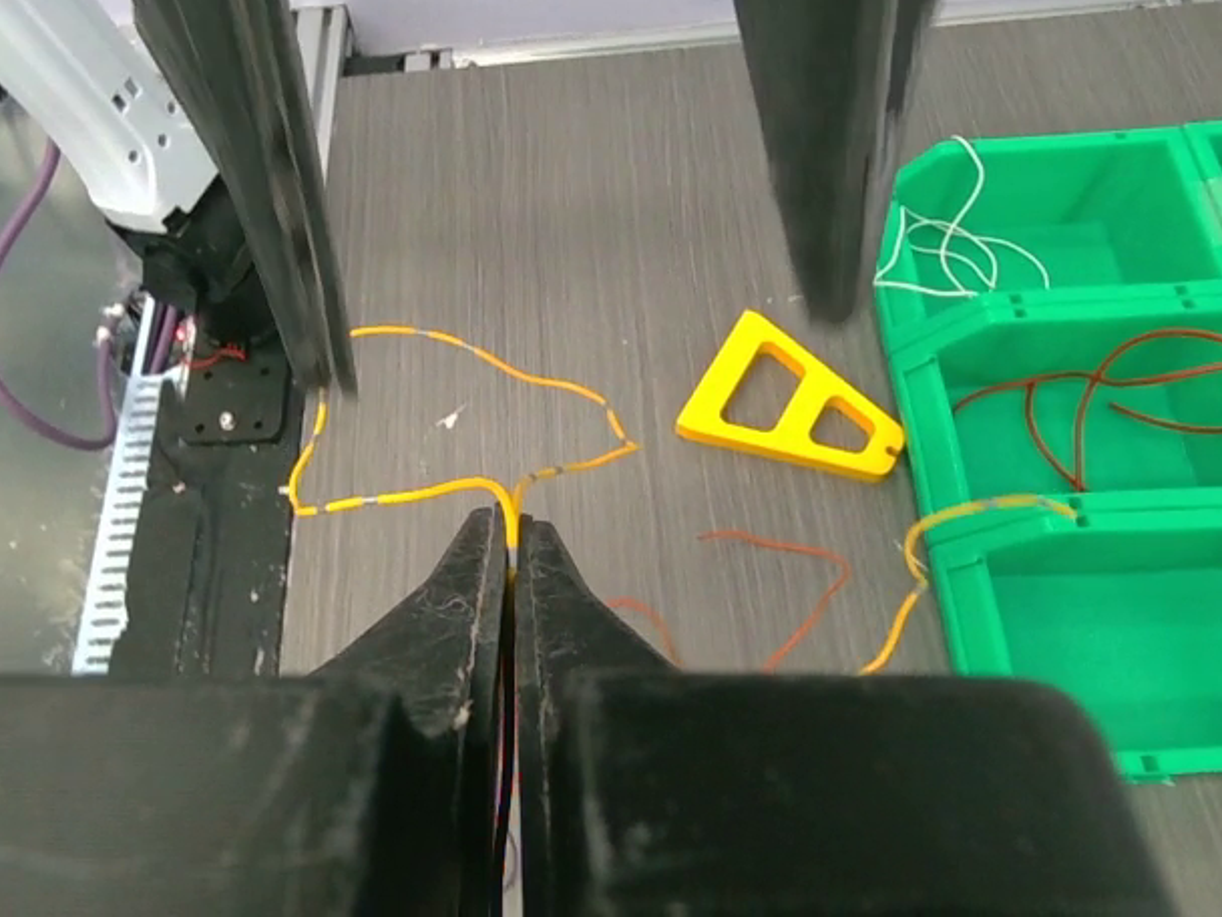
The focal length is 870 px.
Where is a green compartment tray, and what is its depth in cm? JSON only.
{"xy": [1188, 616], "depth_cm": 47.7}
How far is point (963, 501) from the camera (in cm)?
47.1
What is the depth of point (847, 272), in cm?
13.6
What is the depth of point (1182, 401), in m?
0.51
